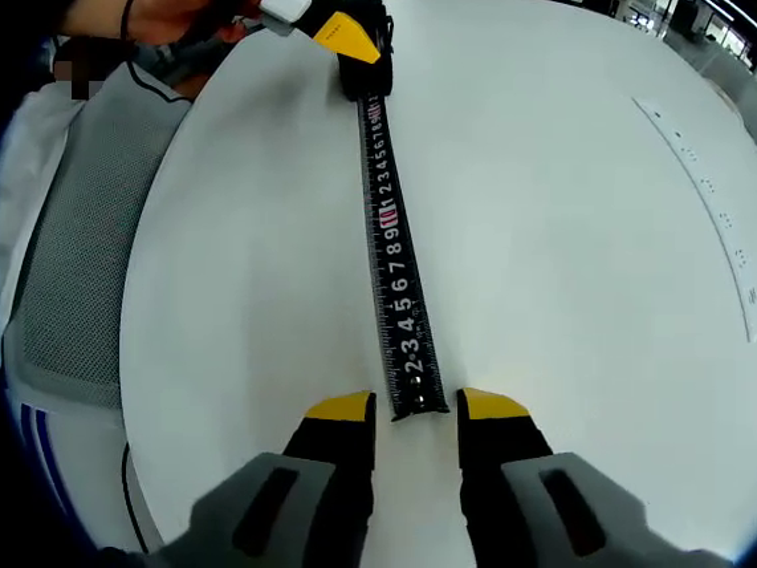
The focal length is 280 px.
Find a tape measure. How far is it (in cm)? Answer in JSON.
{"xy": [412, 376], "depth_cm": 11.7}
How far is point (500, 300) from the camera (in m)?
0.145
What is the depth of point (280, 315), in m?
0.146
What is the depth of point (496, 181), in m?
0.175
